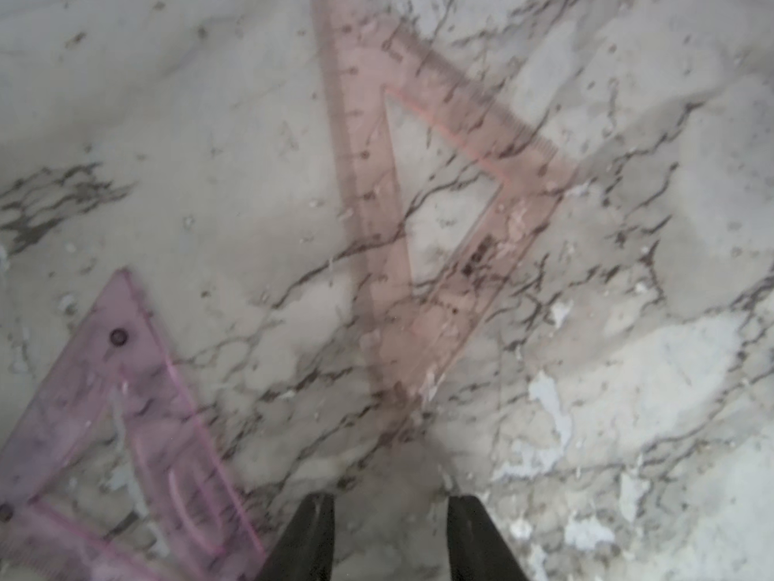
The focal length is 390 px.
How far to go forward till I'm level with the purple set square @ [182, 480]?

0.006 metres

Report the horizontal and vertical correction that brings the gripper in line with the salmon set square @ [355, 149].

left 0.008 metres / up 0.074 metres

Across and up/down, how far is the purple set square @ [182, 480] from where the TCP is pointing?

left 0.052 metres / up 0.004 metres

After going 0.02 metres forward, am I still short of the salmon set square @ [355, 149]?

yes

